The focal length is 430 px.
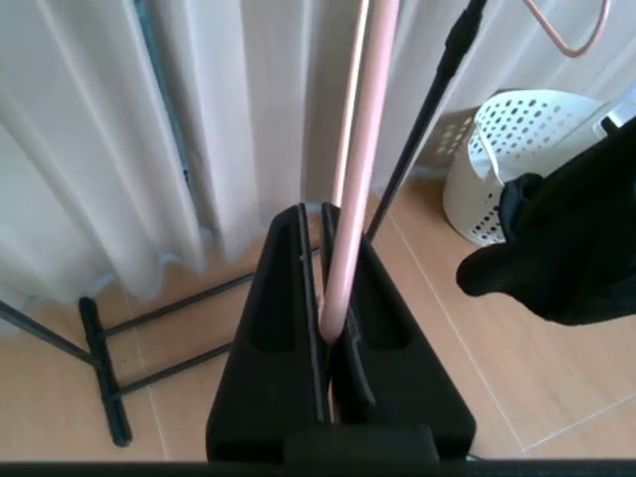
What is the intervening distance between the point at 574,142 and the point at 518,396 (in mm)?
746

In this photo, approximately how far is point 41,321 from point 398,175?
105.7cm

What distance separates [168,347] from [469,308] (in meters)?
0.866

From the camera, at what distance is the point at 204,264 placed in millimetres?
1261

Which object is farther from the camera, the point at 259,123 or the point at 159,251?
the point at 159,251

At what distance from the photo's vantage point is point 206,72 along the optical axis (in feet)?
2.231

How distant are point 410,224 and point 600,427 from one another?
2.403 feet

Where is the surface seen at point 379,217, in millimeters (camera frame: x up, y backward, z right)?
(47, -1022, 140)

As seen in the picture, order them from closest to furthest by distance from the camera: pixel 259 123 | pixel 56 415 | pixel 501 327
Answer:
pixel 259 123 → pixel 56 415 → pixel 501 327

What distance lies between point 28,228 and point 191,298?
484 millimetres

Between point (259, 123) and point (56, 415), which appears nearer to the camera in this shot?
point (259, 123)

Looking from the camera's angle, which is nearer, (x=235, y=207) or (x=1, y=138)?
(x=1, y=138)

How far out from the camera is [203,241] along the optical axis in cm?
121.1

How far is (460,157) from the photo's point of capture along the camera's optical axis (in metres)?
1.250

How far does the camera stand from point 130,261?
3.484 ft

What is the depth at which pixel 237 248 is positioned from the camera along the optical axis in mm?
1280

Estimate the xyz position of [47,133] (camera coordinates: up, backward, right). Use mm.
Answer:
(165, -642, -423)

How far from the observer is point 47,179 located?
29.04 inches

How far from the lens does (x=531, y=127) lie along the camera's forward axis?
1.373 metres

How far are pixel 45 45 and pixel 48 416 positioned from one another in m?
0.960

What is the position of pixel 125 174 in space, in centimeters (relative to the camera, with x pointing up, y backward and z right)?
(13.4, -87.3, -40.2)

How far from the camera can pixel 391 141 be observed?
122.4 cm

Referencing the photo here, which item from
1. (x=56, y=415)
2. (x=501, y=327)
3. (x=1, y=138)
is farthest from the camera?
(x=501, y=327)
